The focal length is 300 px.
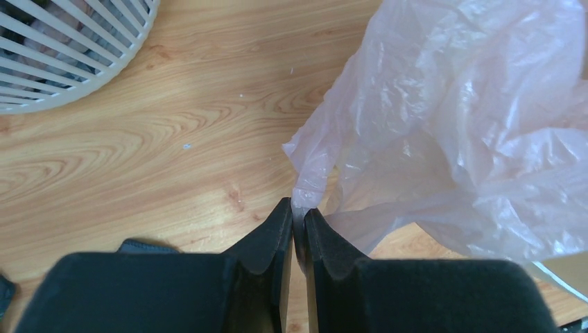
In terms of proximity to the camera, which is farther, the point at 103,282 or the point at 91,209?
the point at 91,209

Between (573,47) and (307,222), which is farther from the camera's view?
(573,47)

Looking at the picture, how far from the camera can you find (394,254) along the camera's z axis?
0.368m

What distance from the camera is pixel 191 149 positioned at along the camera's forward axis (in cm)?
33.4

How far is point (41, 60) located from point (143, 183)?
0.160m

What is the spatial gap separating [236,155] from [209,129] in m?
0.041

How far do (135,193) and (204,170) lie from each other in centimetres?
7.9

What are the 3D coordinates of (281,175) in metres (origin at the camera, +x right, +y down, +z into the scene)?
(-0.021, 0.006, 0.347)

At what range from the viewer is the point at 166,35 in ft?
1.069

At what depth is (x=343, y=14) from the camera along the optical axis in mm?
348

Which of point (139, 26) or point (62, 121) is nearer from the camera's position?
point (139, 26)

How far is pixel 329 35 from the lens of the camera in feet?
1.137

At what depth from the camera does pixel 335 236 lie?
0.098m

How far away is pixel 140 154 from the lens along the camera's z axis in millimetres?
328

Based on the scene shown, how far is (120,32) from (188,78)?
0.088m

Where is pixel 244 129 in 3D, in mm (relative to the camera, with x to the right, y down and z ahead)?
(-62, -46, 340)

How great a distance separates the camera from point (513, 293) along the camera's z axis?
0.104ft

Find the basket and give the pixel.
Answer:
(69,100)
